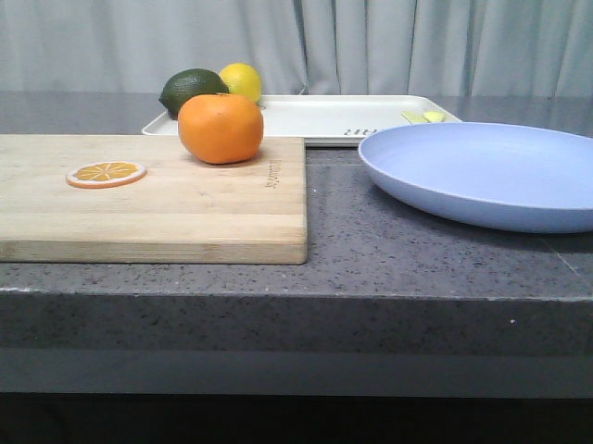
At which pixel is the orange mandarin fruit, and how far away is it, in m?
(212, 128), 0.367 m
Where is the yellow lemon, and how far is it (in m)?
(240, 79), 0.644 m
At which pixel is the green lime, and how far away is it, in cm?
(184, 84), 58.8 cm
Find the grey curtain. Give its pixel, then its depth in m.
(294, 47), 0.794 m
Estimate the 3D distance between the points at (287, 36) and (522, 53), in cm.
42.1
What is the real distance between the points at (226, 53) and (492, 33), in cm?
46.2
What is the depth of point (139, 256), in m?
0.268
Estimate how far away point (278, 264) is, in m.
0.270
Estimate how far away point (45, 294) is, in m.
0.248
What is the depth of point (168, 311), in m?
0.250
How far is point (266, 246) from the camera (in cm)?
26.7
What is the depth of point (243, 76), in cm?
64.6
